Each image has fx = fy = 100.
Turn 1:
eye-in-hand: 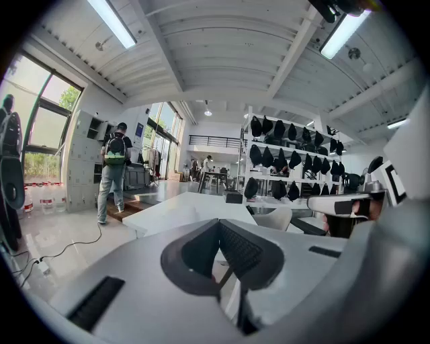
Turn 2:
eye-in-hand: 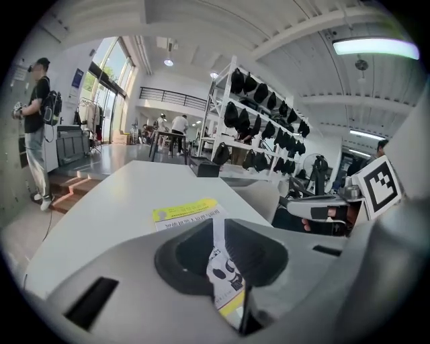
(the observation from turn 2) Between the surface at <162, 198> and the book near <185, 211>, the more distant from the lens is the surface at <162, 198>.
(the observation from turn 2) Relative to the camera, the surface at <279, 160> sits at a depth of 1.4 metres.
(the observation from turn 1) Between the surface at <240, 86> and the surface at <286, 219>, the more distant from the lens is the surface at <240, 86>.
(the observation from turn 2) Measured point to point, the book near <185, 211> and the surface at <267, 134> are 1.2 metres apart.
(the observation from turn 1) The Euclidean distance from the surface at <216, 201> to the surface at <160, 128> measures 4.5 metres.
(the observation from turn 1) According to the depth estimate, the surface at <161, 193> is 2.4 metres from the camera.
